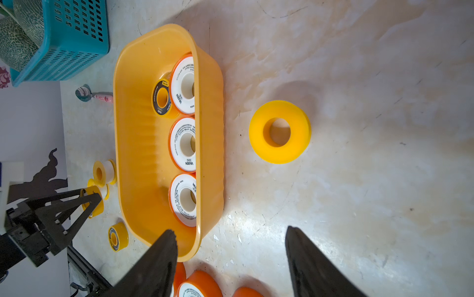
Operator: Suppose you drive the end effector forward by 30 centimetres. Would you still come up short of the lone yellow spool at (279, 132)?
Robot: no
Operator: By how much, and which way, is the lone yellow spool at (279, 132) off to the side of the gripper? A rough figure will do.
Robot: right 2 inches
